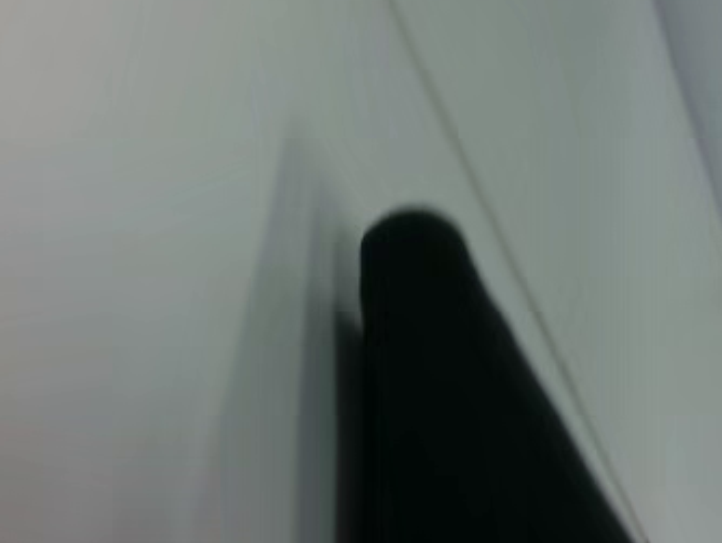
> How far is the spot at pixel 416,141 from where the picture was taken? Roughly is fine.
34 cm
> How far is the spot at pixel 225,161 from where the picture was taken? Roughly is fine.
23 cm
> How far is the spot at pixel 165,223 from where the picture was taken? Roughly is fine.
20 cm
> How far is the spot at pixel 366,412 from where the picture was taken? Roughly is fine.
26 cm
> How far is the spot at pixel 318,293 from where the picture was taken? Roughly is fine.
26 cm
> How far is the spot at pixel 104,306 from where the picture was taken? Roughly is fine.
18 cm
